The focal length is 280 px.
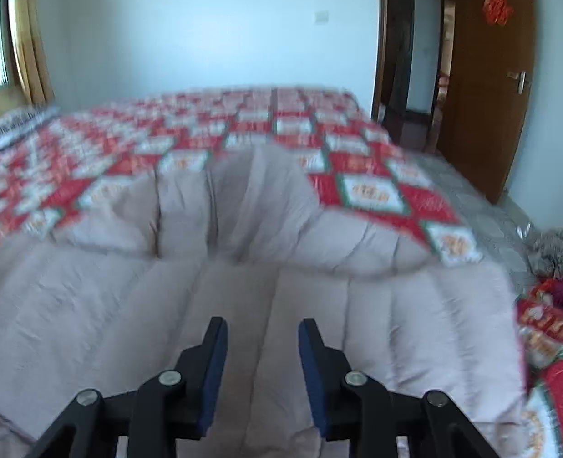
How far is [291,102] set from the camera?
80.0cm

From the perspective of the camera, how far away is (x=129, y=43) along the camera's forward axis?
1.50m

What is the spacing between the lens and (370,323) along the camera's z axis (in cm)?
16.6

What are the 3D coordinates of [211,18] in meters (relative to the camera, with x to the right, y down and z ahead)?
(-0.445, -1.488, 1.501)

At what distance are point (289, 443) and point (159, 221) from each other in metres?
0.23

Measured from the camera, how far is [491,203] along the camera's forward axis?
5.025ft

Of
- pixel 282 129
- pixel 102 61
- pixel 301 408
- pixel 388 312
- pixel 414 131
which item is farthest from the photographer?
pixel 414 131

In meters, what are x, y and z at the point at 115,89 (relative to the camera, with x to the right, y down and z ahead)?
(-1.256, -1.133, 1.697)

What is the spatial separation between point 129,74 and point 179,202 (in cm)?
206.7

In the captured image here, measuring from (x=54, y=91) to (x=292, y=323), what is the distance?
2273 mm

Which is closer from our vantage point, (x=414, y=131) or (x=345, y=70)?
(x=345, y=70)

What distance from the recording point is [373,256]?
0.729 feet

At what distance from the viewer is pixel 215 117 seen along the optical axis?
66.6 centimetres

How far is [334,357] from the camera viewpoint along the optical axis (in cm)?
8.4

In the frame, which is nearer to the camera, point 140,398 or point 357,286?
point 140,398

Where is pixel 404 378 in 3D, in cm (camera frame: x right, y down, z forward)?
(7.5, 8.6, 13.7)

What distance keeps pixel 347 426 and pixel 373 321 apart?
0.12 meters

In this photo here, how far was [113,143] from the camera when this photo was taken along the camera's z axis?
0.55m

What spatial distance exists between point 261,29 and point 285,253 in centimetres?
196.3

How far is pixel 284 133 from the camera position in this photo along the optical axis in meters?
0.54

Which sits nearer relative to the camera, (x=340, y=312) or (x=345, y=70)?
(x=340, y=312)

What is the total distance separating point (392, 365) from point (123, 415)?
14.4cm

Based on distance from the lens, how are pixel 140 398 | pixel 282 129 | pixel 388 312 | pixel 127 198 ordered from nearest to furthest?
pixel 140 398, pixel 388 312, pixel 127 198, pixel 282 129
